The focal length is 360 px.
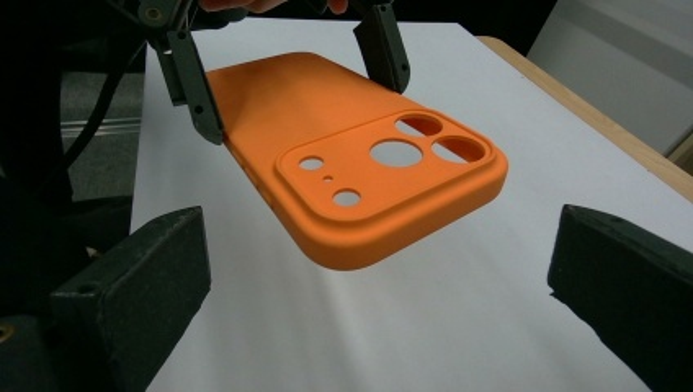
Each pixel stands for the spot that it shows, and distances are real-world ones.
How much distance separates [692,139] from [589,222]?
1.538 metres

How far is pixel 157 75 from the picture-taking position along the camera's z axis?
1.257 feet

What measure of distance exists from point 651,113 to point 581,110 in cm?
104.5

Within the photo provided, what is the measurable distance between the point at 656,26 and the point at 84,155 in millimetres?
1981

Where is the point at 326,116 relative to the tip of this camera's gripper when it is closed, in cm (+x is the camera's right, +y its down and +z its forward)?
(-1.6, -3.7, 2.4)

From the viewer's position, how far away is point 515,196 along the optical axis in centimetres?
32.2

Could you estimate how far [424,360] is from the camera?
8.13 inches

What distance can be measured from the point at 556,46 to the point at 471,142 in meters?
1.724

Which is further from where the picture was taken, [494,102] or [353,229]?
[494,102]

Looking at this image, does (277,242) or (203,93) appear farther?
(277,242)

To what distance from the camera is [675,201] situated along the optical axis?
0.350 metres

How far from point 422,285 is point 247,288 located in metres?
0.116

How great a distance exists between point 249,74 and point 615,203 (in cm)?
35.2

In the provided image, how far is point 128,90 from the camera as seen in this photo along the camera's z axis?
1.517m

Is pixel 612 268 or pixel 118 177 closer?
pixel 612 268

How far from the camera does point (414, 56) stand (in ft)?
1.686

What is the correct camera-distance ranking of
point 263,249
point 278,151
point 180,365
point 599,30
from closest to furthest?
point 278,151 → point 180,365 → point 263,249 → point 599,30

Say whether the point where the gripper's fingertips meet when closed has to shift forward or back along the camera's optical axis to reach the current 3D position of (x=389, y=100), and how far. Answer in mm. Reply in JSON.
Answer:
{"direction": "forward", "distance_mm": 35}

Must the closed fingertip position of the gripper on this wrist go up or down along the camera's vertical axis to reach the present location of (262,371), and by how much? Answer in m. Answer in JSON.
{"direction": "down", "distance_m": 0.088}

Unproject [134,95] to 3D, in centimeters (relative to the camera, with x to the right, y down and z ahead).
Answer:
(-89.3, -42.3, 149.2)

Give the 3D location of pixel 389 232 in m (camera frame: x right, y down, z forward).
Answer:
(0.011, 0.009, 0.090)

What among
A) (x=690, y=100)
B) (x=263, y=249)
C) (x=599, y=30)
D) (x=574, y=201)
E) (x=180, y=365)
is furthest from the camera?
(x=599, y=30)

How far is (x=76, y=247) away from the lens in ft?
0.926

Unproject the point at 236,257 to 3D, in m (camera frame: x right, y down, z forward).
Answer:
(-0.074, 0.042, 0.239)

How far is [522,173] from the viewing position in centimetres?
34.9

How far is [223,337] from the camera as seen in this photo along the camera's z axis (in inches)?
7.89

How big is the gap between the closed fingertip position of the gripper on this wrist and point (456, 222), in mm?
196
